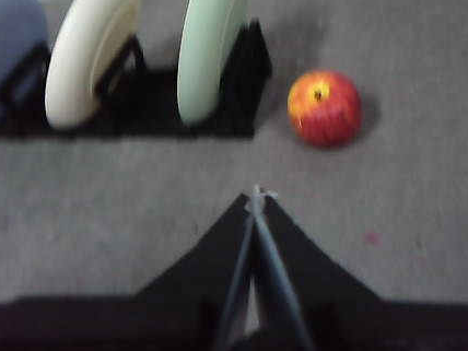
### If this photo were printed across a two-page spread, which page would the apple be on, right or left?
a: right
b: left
a

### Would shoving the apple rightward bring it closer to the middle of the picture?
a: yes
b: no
b

